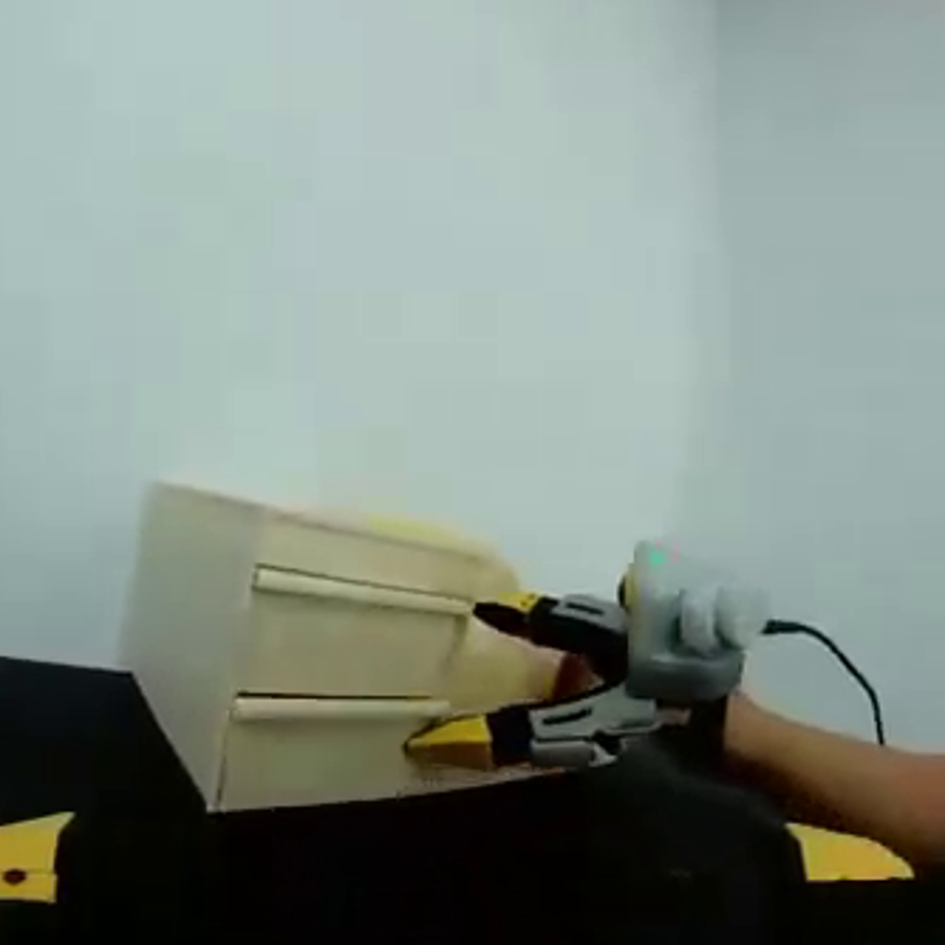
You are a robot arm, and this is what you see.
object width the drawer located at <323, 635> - 0.056 meters
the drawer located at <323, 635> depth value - 0.279 meters
